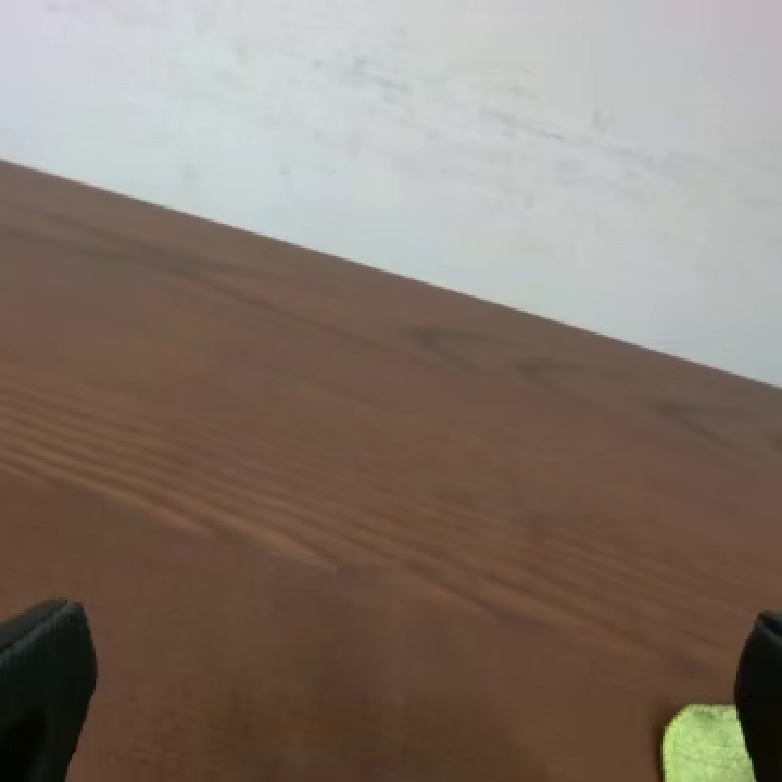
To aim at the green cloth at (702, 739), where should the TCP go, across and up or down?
right 122 millimeters; down 188 millimeters
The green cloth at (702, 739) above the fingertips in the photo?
no
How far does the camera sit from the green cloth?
roughly 294 millimeters
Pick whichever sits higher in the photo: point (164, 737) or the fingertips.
the fingertips
